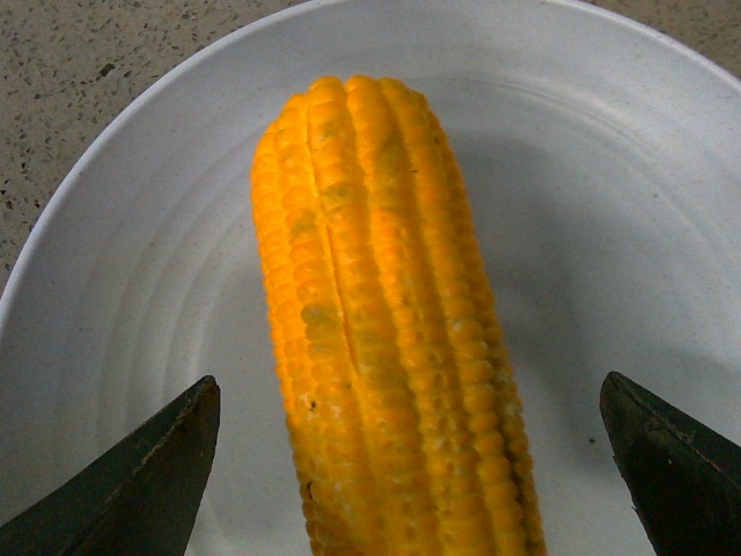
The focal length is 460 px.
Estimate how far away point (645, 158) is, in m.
0.14
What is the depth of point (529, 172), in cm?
14.2
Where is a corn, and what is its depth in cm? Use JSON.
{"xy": [412, 460], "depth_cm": 8.1}
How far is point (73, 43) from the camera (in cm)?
15.6
